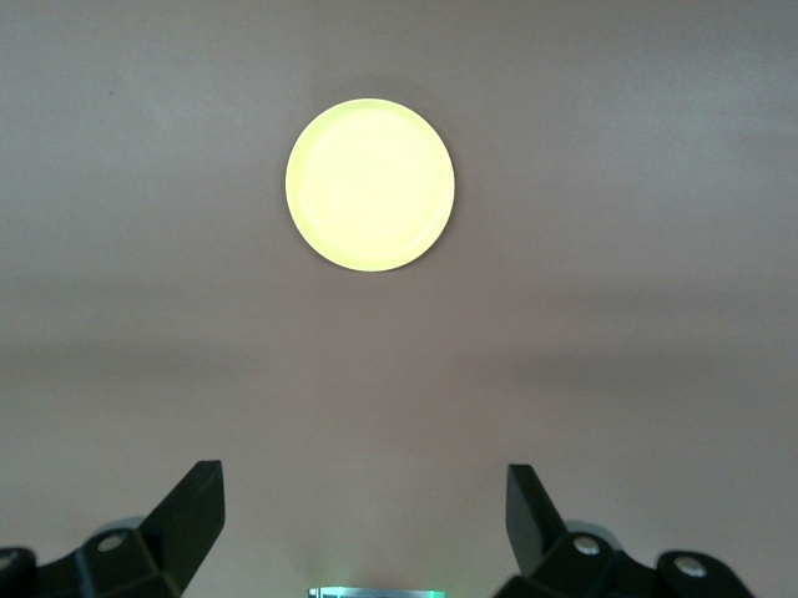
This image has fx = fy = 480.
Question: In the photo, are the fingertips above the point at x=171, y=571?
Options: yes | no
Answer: yes

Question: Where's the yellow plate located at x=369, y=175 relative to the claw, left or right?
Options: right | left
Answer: left

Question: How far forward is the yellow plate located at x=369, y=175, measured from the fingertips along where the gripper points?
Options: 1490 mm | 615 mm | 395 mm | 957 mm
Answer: 395 mm

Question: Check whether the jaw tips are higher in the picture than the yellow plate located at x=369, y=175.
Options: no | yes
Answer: no

